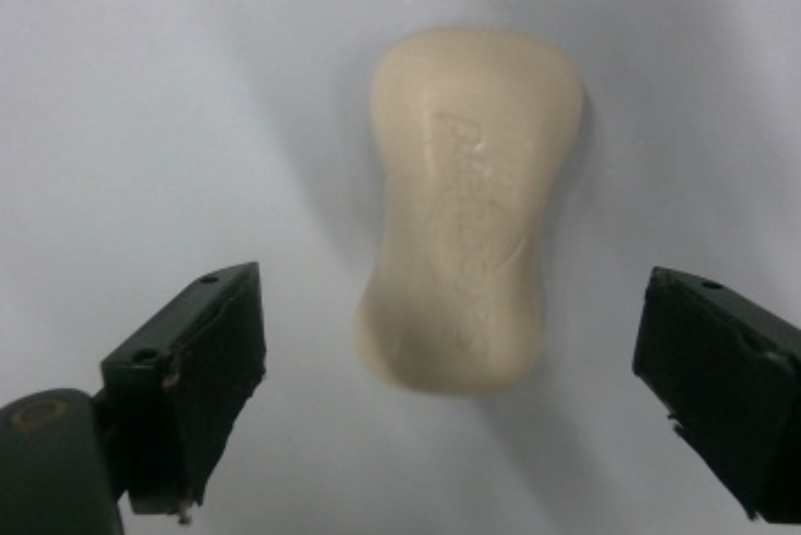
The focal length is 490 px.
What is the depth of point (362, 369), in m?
0.161
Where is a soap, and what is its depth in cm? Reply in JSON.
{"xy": [477, 89], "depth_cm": 10.8}
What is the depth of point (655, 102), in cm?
13.9
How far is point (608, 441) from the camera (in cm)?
16.9
